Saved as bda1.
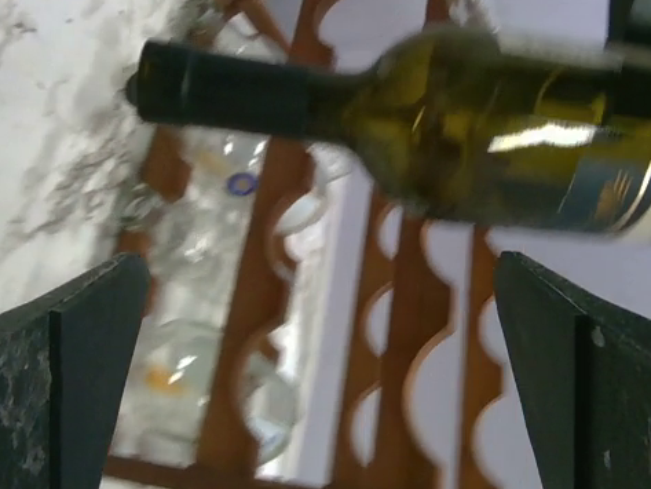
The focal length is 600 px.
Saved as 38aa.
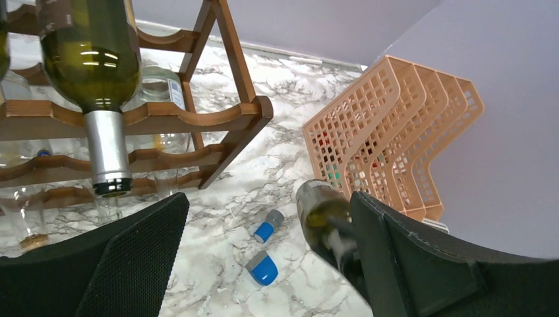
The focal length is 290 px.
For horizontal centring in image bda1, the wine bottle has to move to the left.
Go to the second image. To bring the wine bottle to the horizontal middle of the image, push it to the right.
